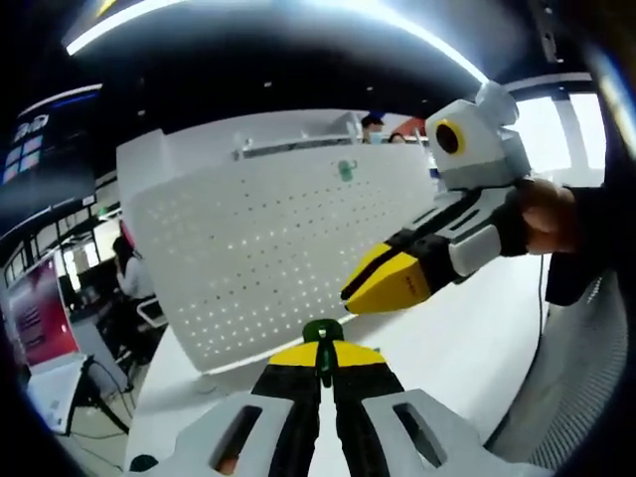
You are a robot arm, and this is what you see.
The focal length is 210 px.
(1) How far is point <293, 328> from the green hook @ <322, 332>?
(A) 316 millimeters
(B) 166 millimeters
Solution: (A) 316 millimeters
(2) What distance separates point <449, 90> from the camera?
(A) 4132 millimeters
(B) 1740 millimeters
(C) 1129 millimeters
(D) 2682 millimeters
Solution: (D) 2682 millimeters
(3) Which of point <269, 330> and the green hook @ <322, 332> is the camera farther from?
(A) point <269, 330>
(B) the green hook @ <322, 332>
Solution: (A) point <269, 330>
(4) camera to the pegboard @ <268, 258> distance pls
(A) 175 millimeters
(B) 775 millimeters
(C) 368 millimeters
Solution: (C) 368 millimeters
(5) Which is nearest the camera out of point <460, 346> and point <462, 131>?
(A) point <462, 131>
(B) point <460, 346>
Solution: (A) point <462, 131>
